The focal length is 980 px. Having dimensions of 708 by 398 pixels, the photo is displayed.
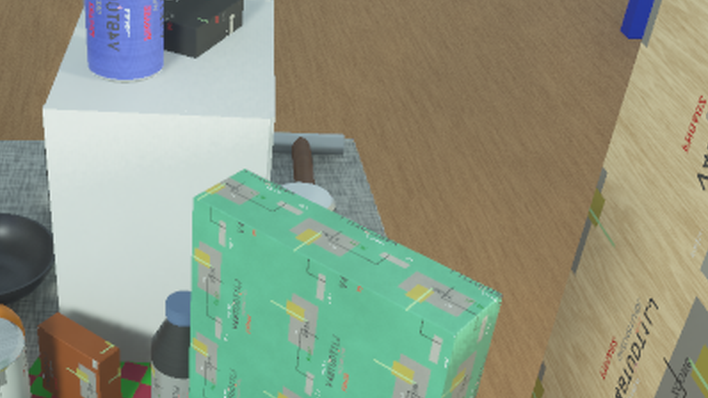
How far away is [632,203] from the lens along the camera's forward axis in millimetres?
1358

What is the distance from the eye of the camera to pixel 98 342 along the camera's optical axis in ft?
2.687

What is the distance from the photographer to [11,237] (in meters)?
1.024

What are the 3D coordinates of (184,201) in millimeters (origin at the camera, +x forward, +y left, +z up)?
(820, 143, -2)

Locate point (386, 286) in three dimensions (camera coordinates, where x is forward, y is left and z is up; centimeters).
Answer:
(56.7, -1.8, -5.0)

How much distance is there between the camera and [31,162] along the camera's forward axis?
1.198m

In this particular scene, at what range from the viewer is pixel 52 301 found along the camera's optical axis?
3.201 ft

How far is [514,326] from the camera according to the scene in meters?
2.546

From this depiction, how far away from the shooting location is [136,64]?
805 millimetres

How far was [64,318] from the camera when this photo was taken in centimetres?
83.9

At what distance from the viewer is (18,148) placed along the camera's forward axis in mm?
1224
